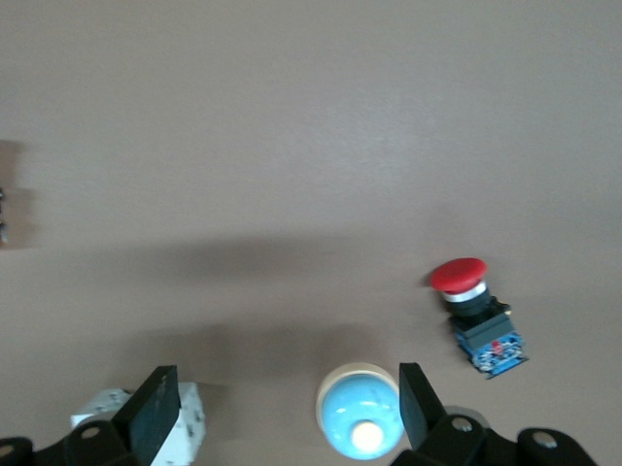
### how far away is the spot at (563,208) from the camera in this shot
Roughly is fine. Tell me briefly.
I'd estimate 27cm.

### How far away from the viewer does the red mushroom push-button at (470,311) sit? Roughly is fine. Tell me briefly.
25cm from the camera.

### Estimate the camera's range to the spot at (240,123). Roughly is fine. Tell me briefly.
Maybe 27cm.

